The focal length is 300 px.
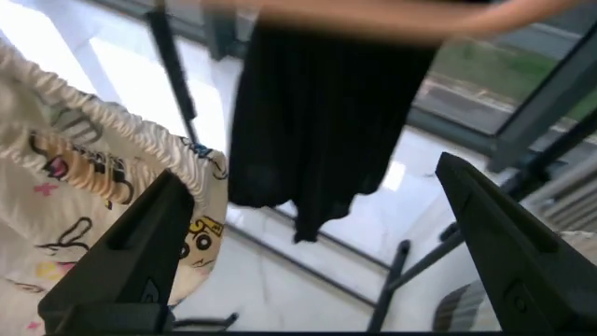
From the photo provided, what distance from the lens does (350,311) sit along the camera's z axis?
3.290 feet

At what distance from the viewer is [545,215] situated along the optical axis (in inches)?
51.20

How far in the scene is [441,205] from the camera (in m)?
1.238
